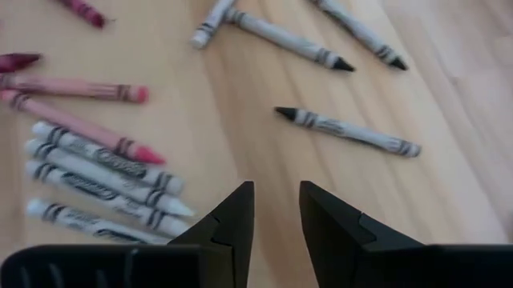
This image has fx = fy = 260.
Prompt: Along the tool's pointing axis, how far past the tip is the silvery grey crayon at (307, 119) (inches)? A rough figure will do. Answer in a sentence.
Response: In the pointing direction, the distance still to close between the jaws and the silvery grey crayon at (307, 119) is 2 inches.

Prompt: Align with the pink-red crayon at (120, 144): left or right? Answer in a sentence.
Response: The lateral correction needed for the pink-red crayon at (120, 144) is to the left.

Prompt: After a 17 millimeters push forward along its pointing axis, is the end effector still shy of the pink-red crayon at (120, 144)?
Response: Yes.

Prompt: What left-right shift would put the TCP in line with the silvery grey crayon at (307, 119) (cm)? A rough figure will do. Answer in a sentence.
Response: To line the gripper up with the silvery grey crayon at (307, 119), it needs to move 2 centimeters right.

